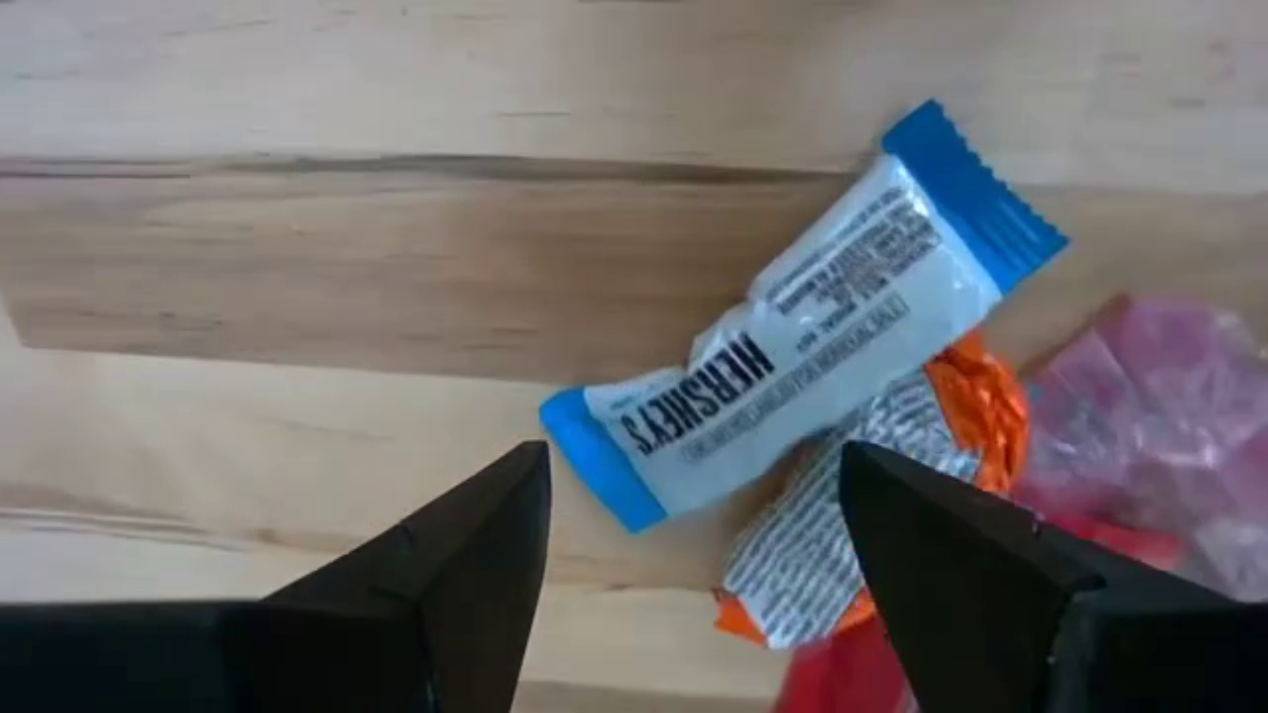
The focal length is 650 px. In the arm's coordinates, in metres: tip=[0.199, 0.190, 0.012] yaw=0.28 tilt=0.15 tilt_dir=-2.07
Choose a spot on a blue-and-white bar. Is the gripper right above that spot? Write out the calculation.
Blue-and-white bar: at (803, 317)
Spot straight below the gripper: (710, 447)
Offset right in the image ≈ 0.014 m
Offset up in the image ≈ 0.024 m
Image right, in the arm's axes = (cos(yaw), sin(yaw)) = (cos(0.28), sin(0.28)) = (0.961, 0.276)
Image up, in the arm's axes = (-sin(yaw), cos(yaw)) = (-0.276, 0.961)
Move = offset right · image right + offset up · image up = 0.014 · (0.961, 0.276) + 0.024 · (-0.276, 0.961) = (0.007, 0.027) m
Target = tip + move = (0.199, 0.190) + (0.007, 0.027) = (0.206, 0.217) m
Distance to move = √(0.007² + 0.027²) = 0.028 m
Lined up (within 0.02 m)? 0.028 ≥ 0.02, so no
